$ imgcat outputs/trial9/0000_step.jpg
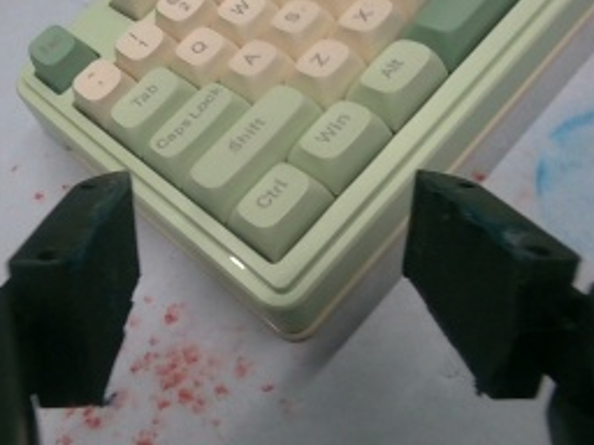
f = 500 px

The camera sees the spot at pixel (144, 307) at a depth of 150 mm.
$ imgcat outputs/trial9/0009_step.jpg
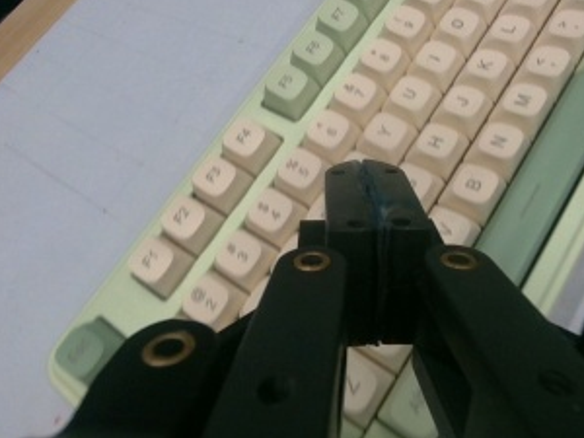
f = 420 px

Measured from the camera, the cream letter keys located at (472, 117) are 145 mm away.
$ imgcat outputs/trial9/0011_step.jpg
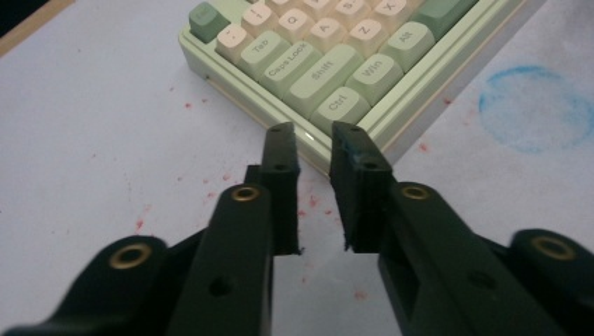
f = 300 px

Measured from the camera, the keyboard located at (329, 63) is 144 mm away.
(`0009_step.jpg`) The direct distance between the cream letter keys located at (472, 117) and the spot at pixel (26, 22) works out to 364 mm.
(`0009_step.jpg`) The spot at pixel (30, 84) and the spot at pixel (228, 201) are 212 mm apart.
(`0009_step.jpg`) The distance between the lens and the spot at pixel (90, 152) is 249 mm.
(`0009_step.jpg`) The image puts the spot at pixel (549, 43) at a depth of 150 mm.
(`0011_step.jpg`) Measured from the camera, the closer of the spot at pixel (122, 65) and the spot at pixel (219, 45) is the spot at pixel (219, 45).
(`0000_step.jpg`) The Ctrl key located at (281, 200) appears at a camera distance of 123 mm.
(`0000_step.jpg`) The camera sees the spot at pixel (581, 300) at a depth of 77 mm.
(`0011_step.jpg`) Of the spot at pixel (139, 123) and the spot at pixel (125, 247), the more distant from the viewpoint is the spot at pixel (139, 123).
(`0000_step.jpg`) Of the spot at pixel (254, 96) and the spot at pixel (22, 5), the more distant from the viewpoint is the spot at pixel (22, 5).
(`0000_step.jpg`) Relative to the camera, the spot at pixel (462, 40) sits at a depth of 139 mm.
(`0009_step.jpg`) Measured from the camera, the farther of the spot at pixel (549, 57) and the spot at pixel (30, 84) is the spot at pixel (30, 84).
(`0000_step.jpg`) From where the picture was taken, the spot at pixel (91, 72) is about 156 mm away.
